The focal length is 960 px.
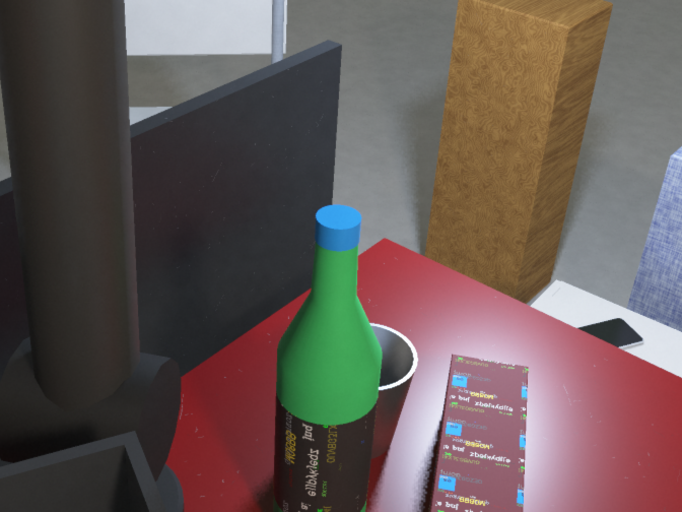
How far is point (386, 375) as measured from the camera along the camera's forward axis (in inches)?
34.46

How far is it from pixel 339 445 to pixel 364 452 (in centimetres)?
3.2

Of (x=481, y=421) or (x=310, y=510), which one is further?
(x=481, y=421)

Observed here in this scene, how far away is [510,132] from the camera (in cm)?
220.4

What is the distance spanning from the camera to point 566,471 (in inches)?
33.85

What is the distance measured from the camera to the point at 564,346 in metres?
1.005

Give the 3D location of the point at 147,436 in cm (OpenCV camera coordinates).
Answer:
(-13.6, 12.7, 66.8)

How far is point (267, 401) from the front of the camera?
2.985 feet

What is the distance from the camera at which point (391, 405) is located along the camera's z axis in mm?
814

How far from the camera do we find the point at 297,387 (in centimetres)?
66.8

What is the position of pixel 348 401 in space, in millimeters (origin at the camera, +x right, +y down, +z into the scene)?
(5, 102, 670)

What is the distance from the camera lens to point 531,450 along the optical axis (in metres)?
0.879

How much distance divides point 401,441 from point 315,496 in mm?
174

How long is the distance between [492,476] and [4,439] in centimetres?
36.7

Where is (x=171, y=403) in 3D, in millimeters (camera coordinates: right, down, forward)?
(-128, 111, 713)

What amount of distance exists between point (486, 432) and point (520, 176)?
1.516 meters

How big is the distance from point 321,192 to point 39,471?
2.236 ft

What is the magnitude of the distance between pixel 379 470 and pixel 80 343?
13.04 inches

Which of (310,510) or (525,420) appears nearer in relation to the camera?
(310,510)

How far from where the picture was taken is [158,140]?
35.69 inches
